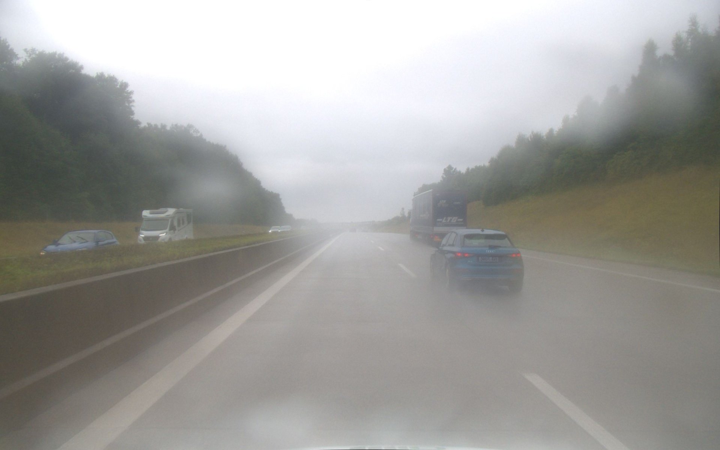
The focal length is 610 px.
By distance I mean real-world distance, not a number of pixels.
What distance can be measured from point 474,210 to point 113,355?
1526 inches

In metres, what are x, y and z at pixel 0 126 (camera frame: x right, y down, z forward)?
(-40.65, -10.06, 67.26)

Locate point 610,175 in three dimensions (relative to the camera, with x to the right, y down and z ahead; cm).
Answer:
(2368, -423, 5856)

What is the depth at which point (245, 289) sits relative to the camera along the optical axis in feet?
45.1

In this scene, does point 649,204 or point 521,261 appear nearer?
point 521,261

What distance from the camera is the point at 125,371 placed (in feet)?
20.2

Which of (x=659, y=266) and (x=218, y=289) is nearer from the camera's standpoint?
(x=218, y=289)

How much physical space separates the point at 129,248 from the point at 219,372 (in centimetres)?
873

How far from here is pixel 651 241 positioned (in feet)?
109

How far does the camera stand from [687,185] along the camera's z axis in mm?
40920

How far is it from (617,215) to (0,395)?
44.1 meters

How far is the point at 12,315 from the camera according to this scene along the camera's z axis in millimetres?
4598

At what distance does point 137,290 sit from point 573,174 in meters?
70.0

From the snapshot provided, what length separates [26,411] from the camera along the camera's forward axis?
4553mm

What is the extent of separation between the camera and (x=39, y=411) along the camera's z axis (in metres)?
4.75

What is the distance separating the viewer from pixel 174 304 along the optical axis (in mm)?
8811

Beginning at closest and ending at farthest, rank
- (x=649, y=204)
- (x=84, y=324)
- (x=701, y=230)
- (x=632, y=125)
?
(x=84, y=324) < (x=701, y=230) < (x=649, y=204) < (x=632, y=125)

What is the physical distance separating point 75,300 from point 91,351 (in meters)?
0.60

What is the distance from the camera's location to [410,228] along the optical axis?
143 ft

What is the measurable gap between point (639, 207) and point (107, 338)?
43.7m

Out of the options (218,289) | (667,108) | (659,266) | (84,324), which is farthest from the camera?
(667,108)

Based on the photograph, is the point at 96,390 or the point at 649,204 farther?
the point at 649,204

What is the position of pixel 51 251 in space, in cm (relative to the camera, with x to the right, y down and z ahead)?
(-558, 51, 1072)
